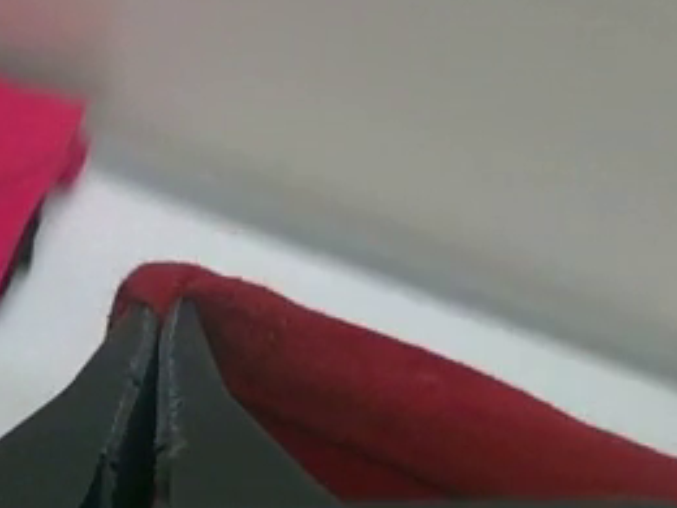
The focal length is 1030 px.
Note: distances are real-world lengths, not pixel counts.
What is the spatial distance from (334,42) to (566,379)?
354mm

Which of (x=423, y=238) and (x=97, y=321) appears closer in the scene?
(x=97, y=321)

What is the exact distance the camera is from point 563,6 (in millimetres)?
707

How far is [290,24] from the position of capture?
28.52 inches

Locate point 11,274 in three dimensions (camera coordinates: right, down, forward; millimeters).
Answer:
(-224, 14, 682)

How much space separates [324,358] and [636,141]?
0.679 m

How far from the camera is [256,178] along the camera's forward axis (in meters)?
0.835

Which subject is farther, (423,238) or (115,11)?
(423,238)

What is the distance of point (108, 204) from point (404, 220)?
247 mm

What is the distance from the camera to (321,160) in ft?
2.685

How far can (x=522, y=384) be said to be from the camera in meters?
0.862

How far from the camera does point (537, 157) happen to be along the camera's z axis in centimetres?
80.9

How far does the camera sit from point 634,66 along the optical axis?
2.436 feet

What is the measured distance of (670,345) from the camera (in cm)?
96.4

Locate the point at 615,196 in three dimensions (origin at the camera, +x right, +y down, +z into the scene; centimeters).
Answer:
(21.4, -4.6, 83.6)

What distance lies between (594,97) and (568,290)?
21.1 centimetres

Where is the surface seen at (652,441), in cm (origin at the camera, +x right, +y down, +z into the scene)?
(25.4, 15.3, 88.8)

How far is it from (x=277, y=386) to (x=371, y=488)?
0.96 inches

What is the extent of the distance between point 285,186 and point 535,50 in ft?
0.743

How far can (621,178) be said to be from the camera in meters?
0.822
